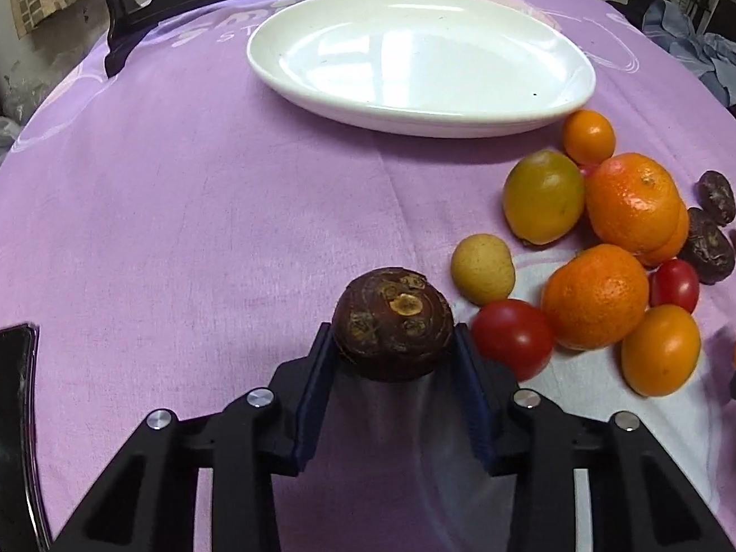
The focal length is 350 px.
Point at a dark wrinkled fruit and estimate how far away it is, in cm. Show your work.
Pixel: (392, 324)
Edge pixels: (333, 324), (453, 324)
Span in the image = 453 - 333 = 120 px
Actual span ≈ 3.9 cm
Depth = focal length * actual span / span in the image = 350 * 3.9 / 120 = 11.4 cm
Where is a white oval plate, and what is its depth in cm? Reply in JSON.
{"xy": [430, 63], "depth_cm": 23.2}
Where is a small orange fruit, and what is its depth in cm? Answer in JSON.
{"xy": [660, 354], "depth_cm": 9.6}
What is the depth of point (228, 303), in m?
0.13
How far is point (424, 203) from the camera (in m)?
0.16
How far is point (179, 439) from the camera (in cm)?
6.2
